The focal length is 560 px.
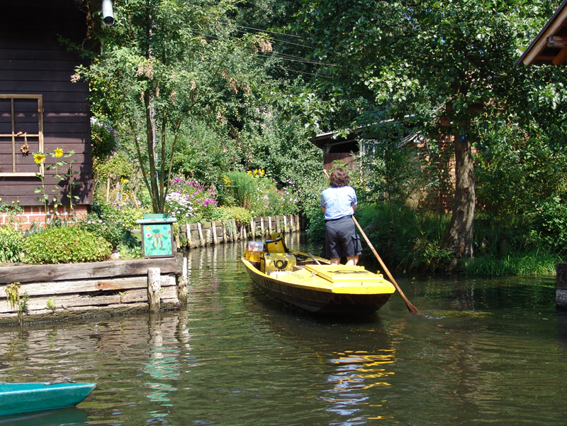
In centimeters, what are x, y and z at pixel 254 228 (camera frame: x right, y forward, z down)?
(-105, 2064, 58)

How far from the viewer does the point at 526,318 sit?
752 cm

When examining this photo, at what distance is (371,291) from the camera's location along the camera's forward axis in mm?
7051

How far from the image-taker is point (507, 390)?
4.86m

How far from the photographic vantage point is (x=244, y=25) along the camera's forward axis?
107ft

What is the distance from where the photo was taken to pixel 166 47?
930cm

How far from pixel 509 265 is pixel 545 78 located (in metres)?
3.72

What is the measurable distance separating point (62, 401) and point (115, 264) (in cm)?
373

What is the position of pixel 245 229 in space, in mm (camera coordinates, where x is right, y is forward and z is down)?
(-1386, 20641, 609)

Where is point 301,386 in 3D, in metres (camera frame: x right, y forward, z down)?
(0.16, 5.06, 1.55)

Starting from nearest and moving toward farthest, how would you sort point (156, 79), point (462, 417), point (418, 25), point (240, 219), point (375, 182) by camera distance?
point (462, 417), point (156, 79), point (418, 25), point (375, 182), point (240, 219)

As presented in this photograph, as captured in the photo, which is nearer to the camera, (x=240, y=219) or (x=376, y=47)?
(x=376, y=47)

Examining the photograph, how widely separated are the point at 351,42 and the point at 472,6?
82.1 inches

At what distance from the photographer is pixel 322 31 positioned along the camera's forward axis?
1076 centimetres

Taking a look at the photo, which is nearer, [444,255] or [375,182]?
[444,255]

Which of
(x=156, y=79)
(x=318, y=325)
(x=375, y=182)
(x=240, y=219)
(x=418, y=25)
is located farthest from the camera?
(x=240, y=219)

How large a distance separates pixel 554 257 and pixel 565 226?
2.18ft

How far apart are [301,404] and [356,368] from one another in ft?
3.60

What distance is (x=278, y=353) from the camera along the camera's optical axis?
6199 millimetres

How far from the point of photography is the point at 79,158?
9719 mm

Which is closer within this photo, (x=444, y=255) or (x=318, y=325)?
(x=318, y=325)

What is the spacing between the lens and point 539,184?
39.3ft

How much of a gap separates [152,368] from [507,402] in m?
3.33
